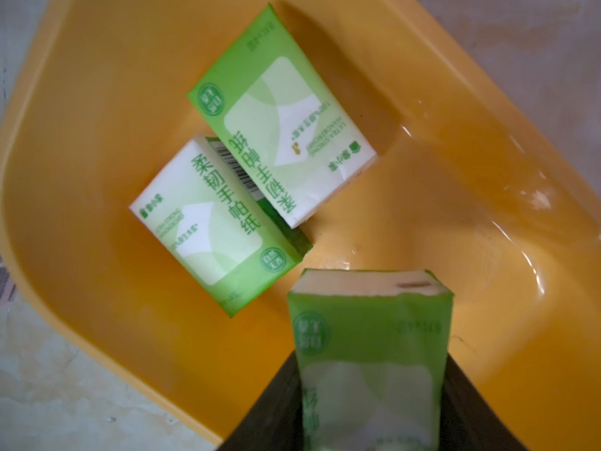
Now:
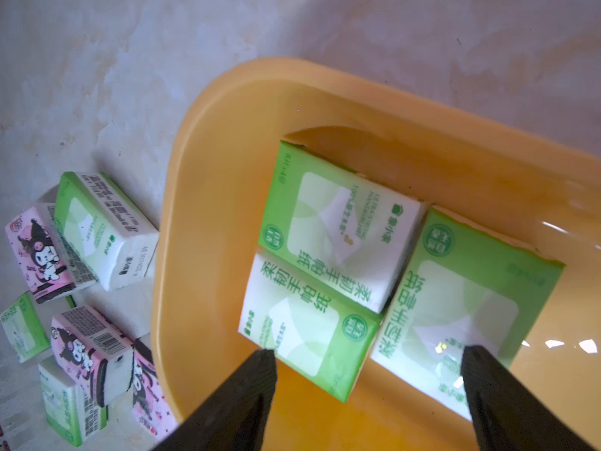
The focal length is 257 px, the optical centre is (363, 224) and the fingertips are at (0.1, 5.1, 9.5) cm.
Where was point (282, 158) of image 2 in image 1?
[263, 24]
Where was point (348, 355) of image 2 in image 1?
[255, 280]
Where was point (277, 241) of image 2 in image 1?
[214, 107]
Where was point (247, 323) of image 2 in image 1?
[147, 205]
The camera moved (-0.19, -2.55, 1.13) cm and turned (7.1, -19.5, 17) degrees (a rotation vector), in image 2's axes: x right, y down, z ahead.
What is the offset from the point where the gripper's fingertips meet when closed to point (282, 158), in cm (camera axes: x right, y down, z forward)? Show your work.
Same point in image 1: (263, 24)
Lens distortion: small, but non-square pixels can throw off triangulation
Depth by eye ≈ 12.0 cm
Right of the camera ≈ -3.8 cm
Down from the camera ≈ -2.8 cm
Offset = (right, down, depth) − fingertips = (-3.8, -2.8, 12.0) − (0.1, 5.1, 9.5) = (-3.9, -7.9, 2.5) cm
Between the fingers? no
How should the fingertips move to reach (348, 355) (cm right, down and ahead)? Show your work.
Same point in image 1: (255, 280)
Lens distortion: small, but non-square pixels can throw off triangulation
Depth by eye ≈ 12.6 cm
Right of the camera ≈ -0.7 cm
Down from the camera ≈ 6.0 cm
Offset = (right, down, depth) − fingertips = (-0.7, 6.0, 12.6) − (0.1, 5.1, 9.5) = (-0.8, 0.9, 3.1) cm
Between the fingers? no
